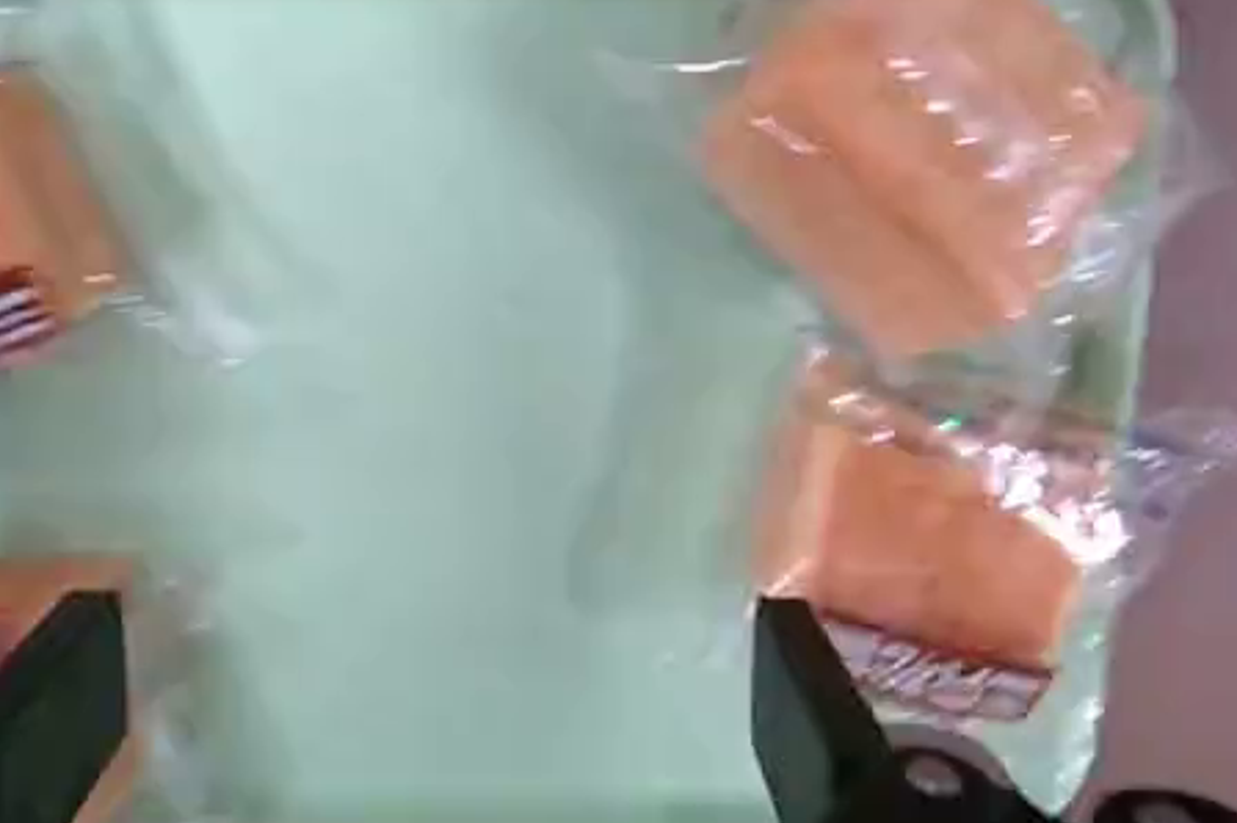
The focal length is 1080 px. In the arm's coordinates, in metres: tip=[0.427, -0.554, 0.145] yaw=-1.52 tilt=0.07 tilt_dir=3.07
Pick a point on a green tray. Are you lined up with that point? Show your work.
Green tray: pixel (526, 310)
Where the gripper would land: (485, 345)
Offset right in the image ≈ 0.011 m
Offset up in the image ≈ 0.009 m
Image right, in the arm's axes = (cos(yaw), sin(yaw)) = (cos(-1.52), sin(-1.52)) = (0.051, -0.999)
Image up, in the arm's axes = (-sin(yaw), cos(yaw)) = (0.999, 0.051)
Move = offset right × image right + offset up × image up = 0.011 × (0.051, -0.999) + 0.009 × (0.999, 0.051) = (0.010, -0.011) m
New position = tip + move = (0.427, -0.554) + (0.010, -0.011) = (0.437, -0.565) m
Length of the move = √(0.010² + (-0.011)²) = 0.015 m
Lined up (within 0.02 m)? 0.015 < 0.02, so yes
